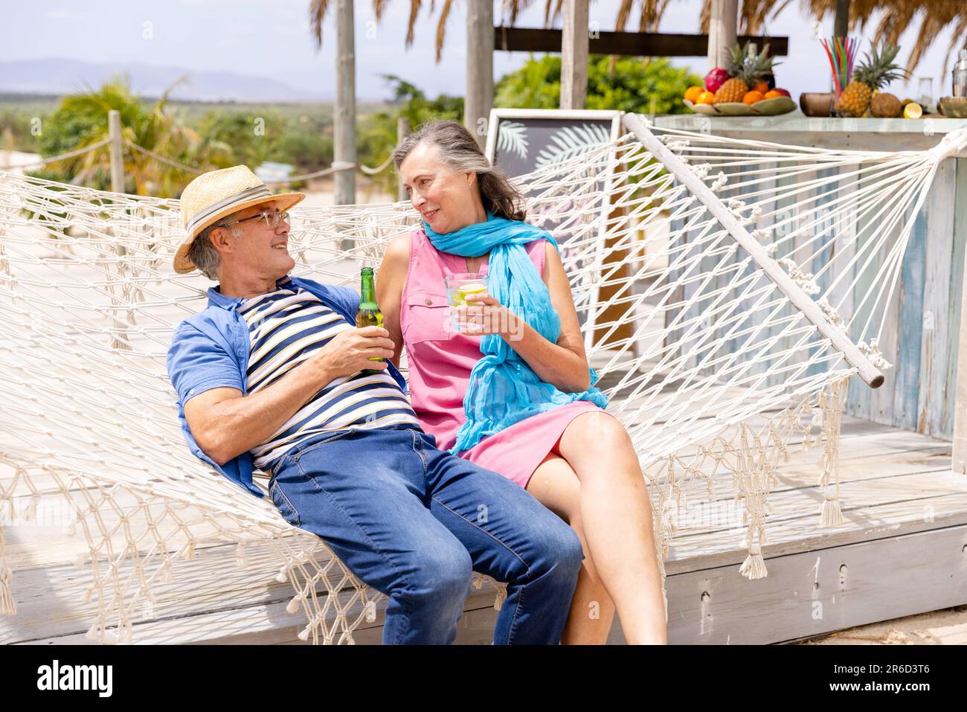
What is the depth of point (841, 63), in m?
3.248
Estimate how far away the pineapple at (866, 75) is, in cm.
318.4
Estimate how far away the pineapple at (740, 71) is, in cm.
358.4
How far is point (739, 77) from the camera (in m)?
3.584
